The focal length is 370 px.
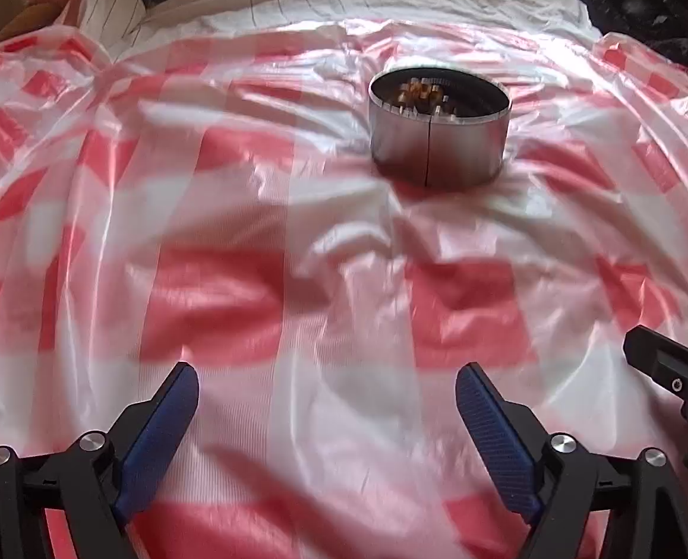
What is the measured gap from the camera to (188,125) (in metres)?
0.207

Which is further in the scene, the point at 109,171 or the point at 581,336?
the point at 109,171

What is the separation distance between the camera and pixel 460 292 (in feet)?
0.524

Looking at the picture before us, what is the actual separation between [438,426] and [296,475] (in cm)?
5.4

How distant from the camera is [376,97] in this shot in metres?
0.208

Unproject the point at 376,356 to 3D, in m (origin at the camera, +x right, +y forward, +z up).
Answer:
(0.013, 0.139, -0.030)

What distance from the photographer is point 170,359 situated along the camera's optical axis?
0.129 meters

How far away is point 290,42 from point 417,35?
157 mm

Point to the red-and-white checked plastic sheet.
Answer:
(221, 215)

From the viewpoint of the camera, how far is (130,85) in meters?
0.248

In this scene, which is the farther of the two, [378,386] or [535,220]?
[535,220]

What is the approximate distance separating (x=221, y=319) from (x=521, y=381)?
4.95 inches

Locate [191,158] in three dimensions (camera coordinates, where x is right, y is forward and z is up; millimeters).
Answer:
(-87, 189, 69)

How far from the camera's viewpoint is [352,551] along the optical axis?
82 millimetres

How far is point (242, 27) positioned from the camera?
48.4 centimetres

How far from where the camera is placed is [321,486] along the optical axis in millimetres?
100

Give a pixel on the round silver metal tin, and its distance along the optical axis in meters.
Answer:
[438, 135], 0.196 meters

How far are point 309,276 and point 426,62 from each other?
29.3cm
